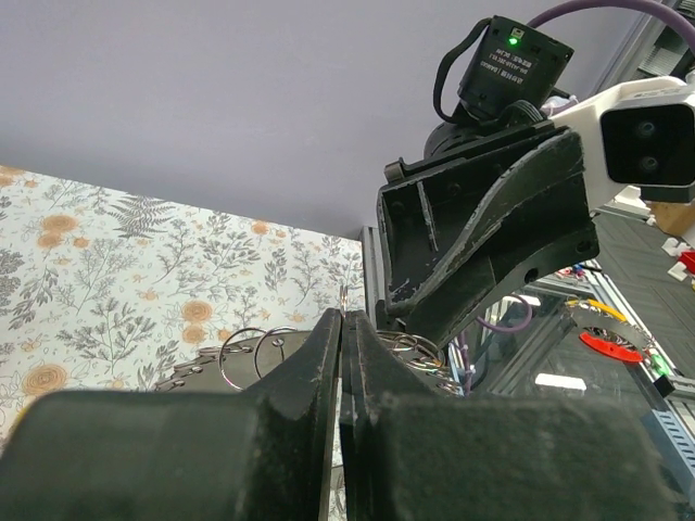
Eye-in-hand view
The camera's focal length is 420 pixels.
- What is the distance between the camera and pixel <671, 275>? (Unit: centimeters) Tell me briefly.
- 307.0 centimetres or so.
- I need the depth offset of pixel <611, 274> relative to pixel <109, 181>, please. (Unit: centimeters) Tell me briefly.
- The gap is 206.3 centimetres.
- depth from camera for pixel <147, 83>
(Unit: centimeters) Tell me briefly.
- 66.5 centimetres or so.
